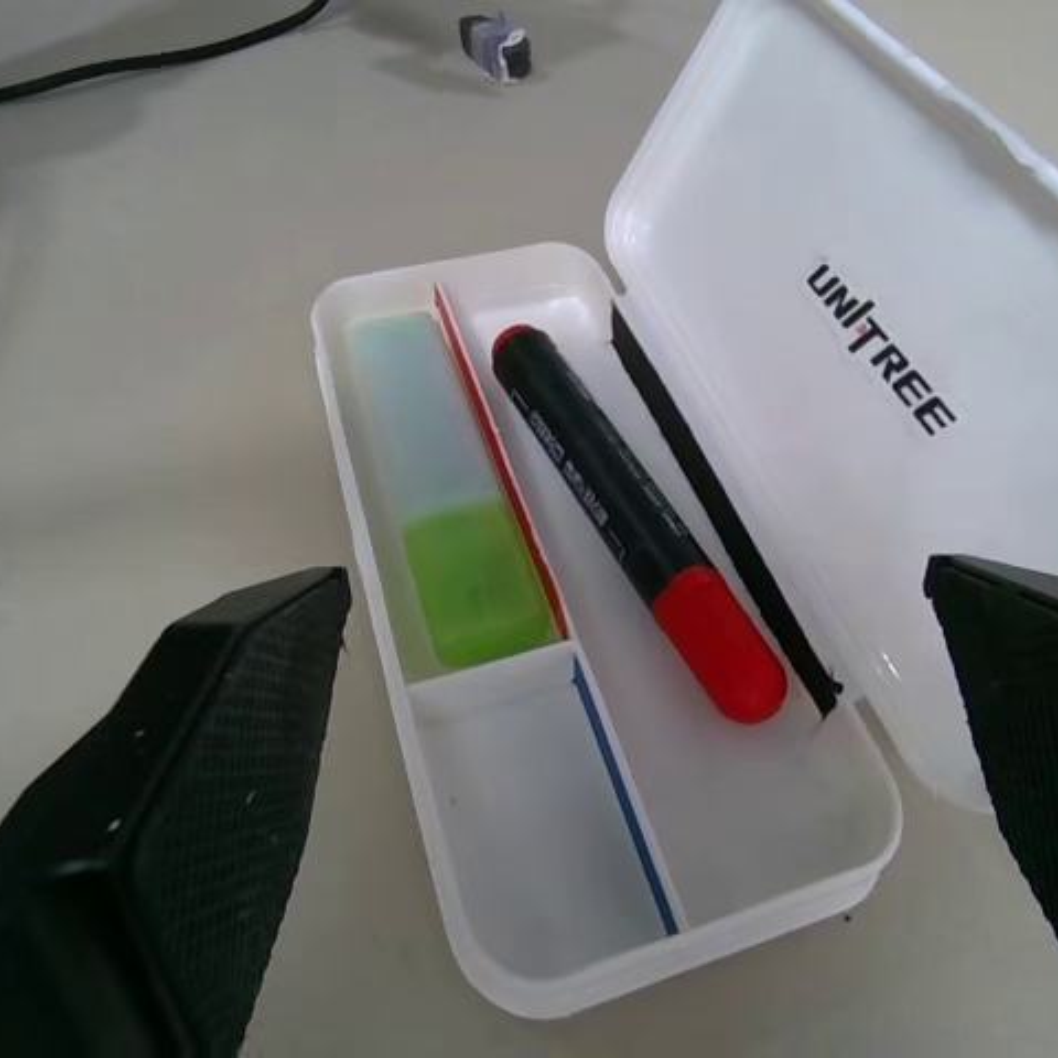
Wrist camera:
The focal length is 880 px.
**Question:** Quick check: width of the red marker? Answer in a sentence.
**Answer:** I'd say 1.8 centimeters.

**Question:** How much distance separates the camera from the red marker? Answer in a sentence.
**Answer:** The depth is 20.7 centimeters.

